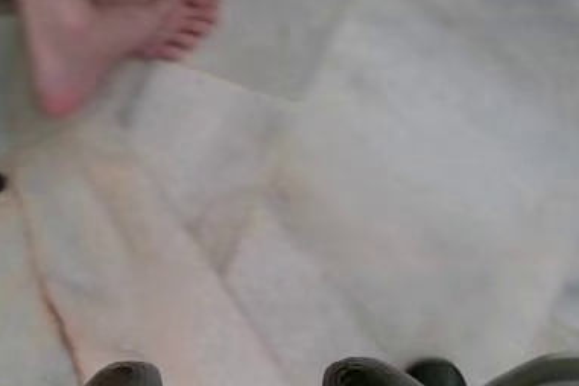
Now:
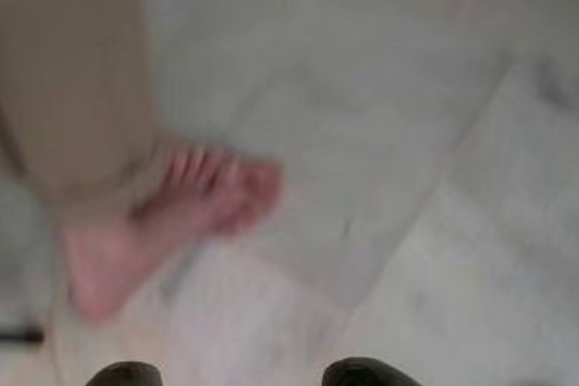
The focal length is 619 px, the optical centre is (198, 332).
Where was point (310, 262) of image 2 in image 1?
[255, 67]
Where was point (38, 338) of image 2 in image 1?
[2, 184]
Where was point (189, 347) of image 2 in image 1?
[150, 162]
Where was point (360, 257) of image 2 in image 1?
[300, 55]
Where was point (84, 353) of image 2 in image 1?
[47, 188]
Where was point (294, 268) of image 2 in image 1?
[240, 75]
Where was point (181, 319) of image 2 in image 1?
[140, 139]
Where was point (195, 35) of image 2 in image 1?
out of view
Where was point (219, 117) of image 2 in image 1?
out of view
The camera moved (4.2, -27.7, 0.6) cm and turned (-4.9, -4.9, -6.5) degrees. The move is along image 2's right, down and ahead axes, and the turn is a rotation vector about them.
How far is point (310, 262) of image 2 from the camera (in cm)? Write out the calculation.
Same point in image 1: (255, 67)
Lens distortion: small
Corrected for the turn = (255, 67) rotated by (4.9, 4.9, 6.5) degrees = (347, 9)
Disparity in y = 9 − 262 = -253 px
Pixels from centre = 9 − 332 = -323 px
Depth = (focal length × move down − pixels from centre × move ahead) ÷ disparity = (619 × (-27.7) − (-323) × 0.6) ÷ (-253) = (-17146.3 − (-193.8)) ÷ (-253) = -16952.5 ÷ (-253) = 67.0 cm
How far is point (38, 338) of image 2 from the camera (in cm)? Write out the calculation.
Same point in image 1: (2, 184)
Lens distortion: small
Corrected for the turn = (2, 184) rotated by (4.9, 4.9, 6.5) degrees = (75, 112)
Disparity in y = 112 − 338 = -226 px
Pixels from centre = 112 − 332 = -220 px
Depth = (focal length × move down − pixels from centre × move ahead) ÷ disparity = (619 × (-27.7) − (-220) × 0.6) ÷ (-226) = (-17146.3 − (-132)) ÷ (-226) = -17014.3 ÷ (-226) = 75.3 cm
